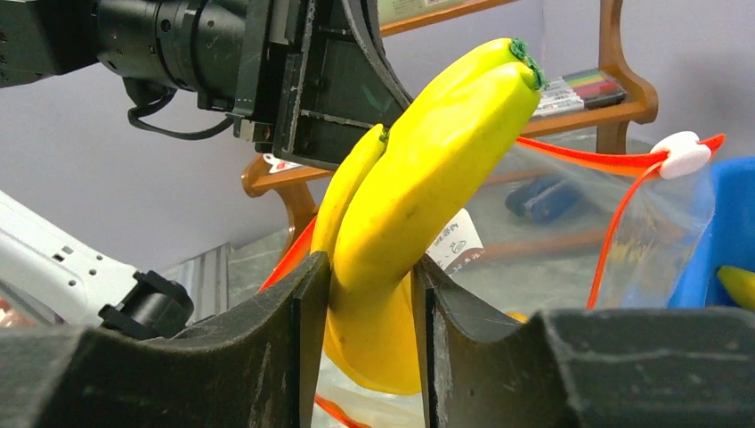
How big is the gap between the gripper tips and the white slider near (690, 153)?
Close to 122 mm.
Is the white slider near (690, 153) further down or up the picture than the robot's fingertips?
The white slider near (690, 153) is further up in the picture.
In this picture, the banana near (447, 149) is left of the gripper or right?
Hmm, right.
